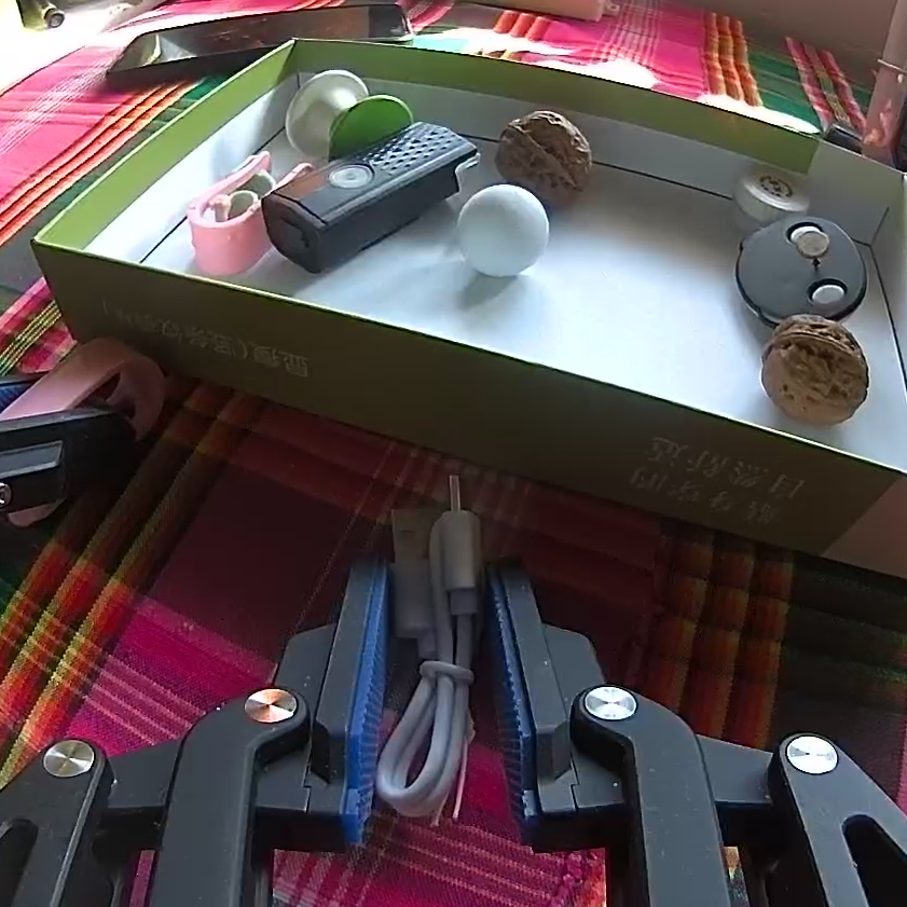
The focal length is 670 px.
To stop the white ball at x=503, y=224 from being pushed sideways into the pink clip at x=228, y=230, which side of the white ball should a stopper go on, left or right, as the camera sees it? left
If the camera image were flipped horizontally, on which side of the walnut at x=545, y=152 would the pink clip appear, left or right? right
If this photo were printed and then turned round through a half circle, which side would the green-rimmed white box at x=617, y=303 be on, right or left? left
